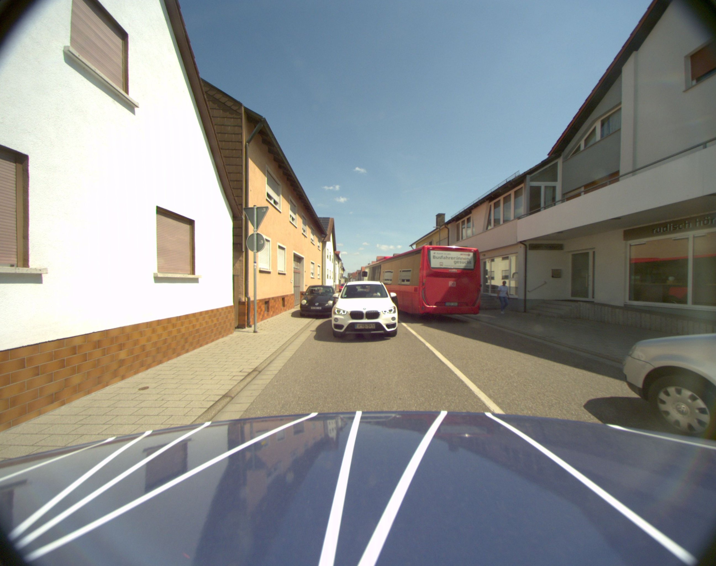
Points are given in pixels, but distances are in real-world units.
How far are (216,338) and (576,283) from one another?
15602 mm

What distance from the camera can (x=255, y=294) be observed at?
8958mm

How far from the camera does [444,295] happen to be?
9131 millimetres

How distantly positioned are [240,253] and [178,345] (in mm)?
3626

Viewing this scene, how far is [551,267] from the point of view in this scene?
40.3 feet

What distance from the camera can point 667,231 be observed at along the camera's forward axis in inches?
321

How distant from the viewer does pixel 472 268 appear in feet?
30.7

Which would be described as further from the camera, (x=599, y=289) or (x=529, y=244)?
(x=529, y=244)

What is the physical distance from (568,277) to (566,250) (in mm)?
1296

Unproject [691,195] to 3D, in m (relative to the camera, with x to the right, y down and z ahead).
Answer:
(7.82, -2.13, 5.92)

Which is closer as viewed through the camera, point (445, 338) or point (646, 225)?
point (445, 338)

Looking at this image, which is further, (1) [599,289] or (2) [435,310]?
(1) [599,289]

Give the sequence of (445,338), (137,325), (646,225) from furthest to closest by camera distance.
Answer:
(646,225), (445,338), (137,325)

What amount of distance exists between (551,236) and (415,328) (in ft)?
22.2

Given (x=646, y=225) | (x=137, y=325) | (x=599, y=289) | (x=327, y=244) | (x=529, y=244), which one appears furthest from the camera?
(x=327, y=244)

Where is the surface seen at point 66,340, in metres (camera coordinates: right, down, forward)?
(-3.59, 0.67, 3.08)

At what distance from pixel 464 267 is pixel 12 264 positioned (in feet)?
32.9

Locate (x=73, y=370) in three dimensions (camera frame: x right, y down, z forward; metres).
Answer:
(-3.58, 1.06, 3.14)

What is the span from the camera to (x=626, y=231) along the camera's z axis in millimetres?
9321

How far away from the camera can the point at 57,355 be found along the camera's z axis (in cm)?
297

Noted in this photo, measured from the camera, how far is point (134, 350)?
4021 millimetres

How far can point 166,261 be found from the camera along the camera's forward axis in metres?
4.84

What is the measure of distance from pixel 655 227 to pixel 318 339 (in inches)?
467
